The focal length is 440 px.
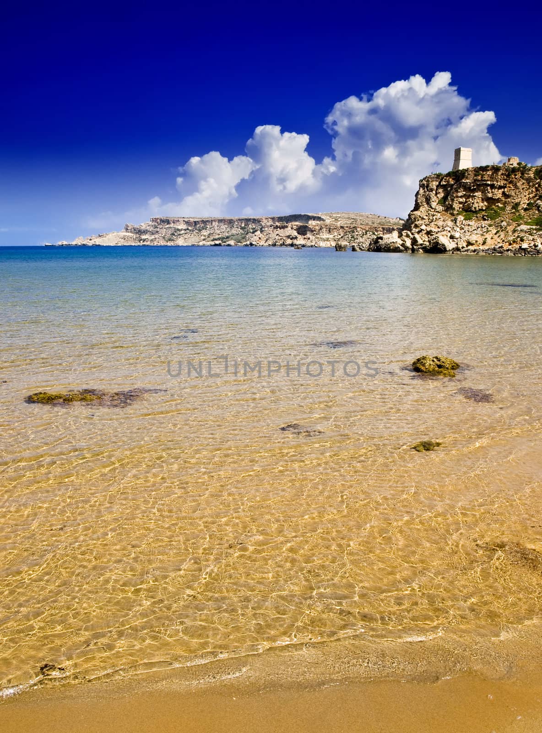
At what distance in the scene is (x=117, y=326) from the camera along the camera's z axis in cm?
1588

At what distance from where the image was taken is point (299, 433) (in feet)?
23.9

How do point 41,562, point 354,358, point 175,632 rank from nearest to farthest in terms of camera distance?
point 175,632 → point 41,562 → point 354,358

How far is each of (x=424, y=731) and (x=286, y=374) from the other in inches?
318

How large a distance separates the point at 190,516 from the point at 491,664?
3196 millimetres

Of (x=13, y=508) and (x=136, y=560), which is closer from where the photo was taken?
(x=136, y=560)

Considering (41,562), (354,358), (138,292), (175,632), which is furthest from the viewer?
(138,292)

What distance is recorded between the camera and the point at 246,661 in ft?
10.6

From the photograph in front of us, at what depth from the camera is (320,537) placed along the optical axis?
4.69m

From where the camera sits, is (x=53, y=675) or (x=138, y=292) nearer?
(x=53, y=675)

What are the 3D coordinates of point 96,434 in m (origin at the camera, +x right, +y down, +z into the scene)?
(-2.90, 1.12, 7.27)

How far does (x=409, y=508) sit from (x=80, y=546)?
3.67m

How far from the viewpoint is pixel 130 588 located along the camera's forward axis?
397 centimetres

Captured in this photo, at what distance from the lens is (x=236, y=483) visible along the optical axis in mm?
5762

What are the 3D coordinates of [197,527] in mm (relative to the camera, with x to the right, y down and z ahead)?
(-810, 1790, 4844)

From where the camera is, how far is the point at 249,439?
23.1ft

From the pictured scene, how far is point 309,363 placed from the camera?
11.5m

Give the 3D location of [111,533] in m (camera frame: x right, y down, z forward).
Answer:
(-1.73, 1.81, 4.74)

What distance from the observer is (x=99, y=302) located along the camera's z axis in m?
22.0

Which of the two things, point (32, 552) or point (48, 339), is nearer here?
point (32, 552)

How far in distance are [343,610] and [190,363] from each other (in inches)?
335

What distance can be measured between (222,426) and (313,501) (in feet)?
8.67

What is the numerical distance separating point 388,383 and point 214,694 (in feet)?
25.7
